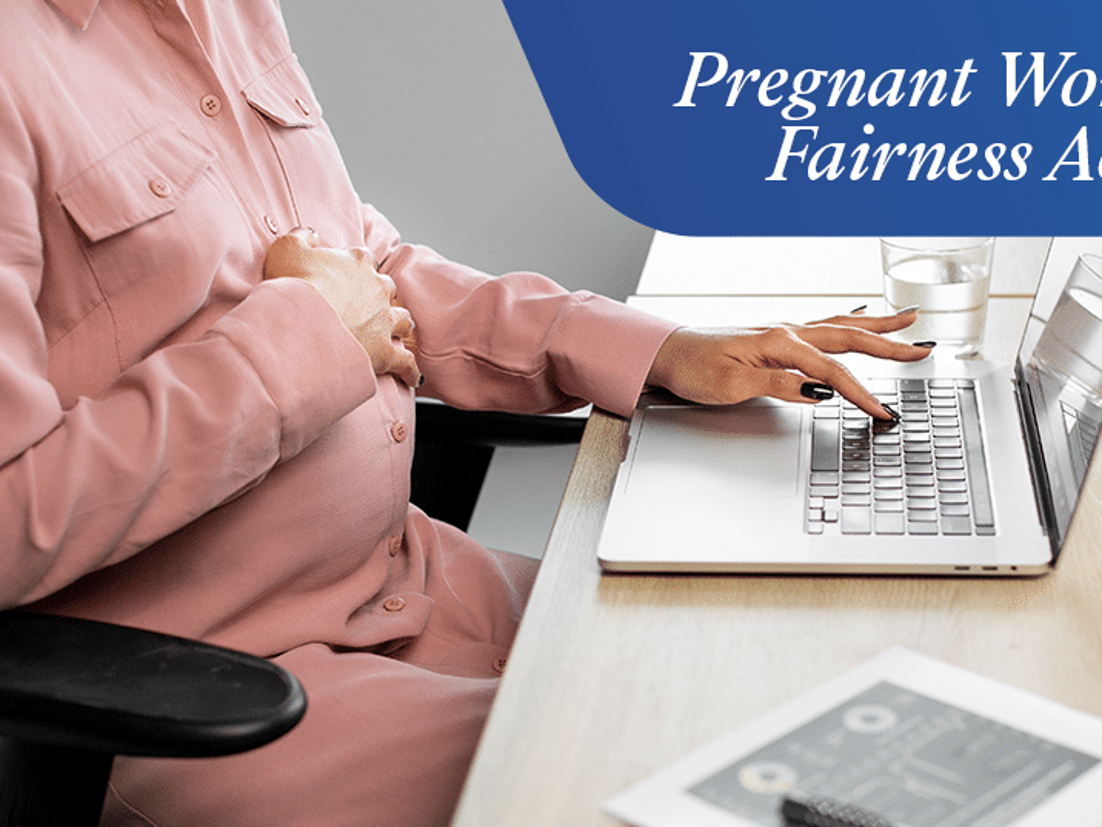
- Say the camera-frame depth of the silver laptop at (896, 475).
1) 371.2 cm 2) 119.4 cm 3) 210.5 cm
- 2
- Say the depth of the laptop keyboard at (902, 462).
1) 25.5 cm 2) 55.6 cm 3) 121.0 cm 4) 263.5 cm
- 3
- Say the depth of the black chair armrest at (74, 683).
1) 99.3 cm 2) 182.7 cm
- 1
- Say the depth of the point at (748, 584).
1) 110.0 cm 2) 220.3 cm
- 1
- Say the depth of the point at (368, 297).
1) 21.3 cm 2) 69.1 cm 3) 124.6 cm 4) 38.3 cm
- 3
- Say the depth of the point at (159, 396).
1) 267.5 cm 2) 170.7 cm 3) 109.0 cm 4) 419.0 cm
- 3
